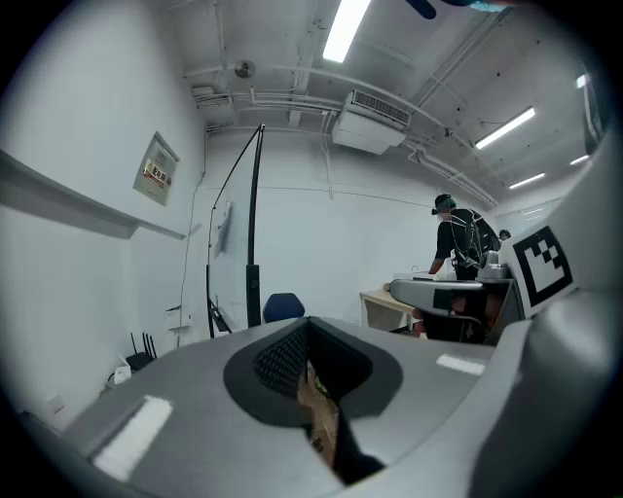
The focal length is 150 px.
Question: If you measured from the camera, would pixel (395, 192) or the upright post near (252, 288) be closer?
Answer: upright post near (252, 288)

